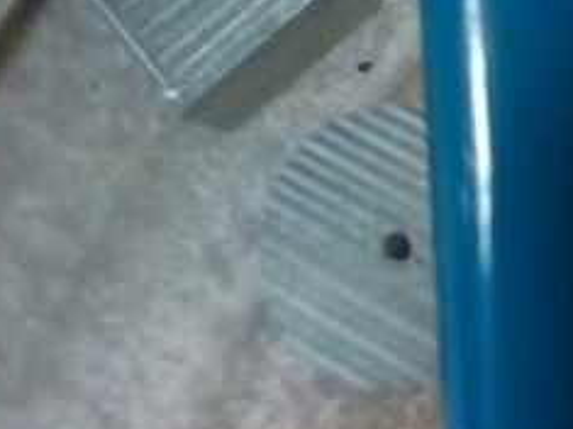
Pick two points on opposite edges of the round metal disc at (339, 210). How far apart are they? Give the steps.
Real size ≈ 4.4 cm
Edge pixels: (335, 118), (347, 381)
Size in pixels = sqrt((347 - 335)^2 + (381 - 118)^2) = 263 px
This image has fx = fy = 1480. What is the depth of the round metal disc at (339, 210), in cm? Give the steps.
Distance from the camera = focal length * real size / size in pixels = 1480 * 4.4 / 263 = 24.8 cm
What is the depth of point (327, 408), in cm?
27.7
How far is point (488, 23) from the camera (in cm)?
8.2
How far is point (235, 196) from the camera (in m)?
0.285
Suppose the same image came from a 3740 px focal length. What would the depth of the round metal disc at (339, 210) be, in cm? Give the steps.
Distance from the camera = focal length * real size / size in pixels = 3740 * 4.4 / 263 = 62.6 cm
